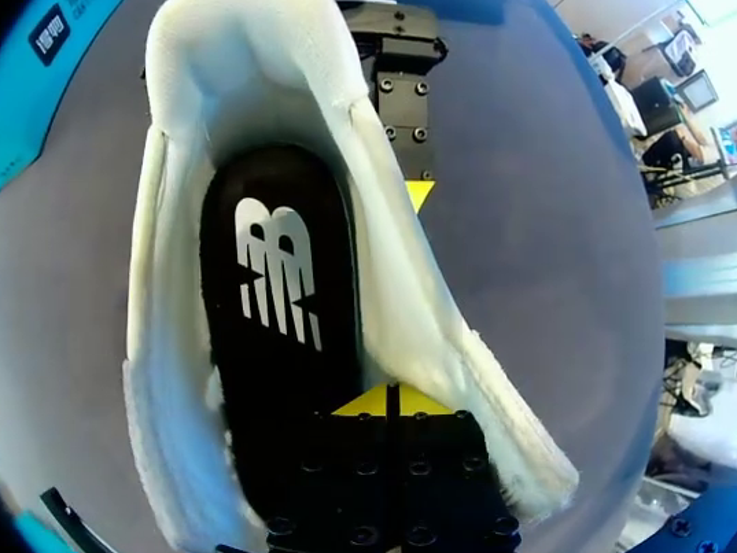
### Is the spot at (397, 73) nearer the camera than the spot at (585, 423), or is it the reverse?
spot at (397, 73)

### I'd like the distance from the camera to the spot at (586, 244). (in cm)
18.6

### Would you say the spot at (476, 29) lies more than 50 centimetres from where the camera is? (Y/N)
N.

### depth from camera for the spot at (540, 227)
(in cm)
17.7

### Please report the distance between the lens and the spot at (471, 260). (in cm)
16.3

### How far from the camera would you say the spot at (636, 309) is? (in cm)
19.7

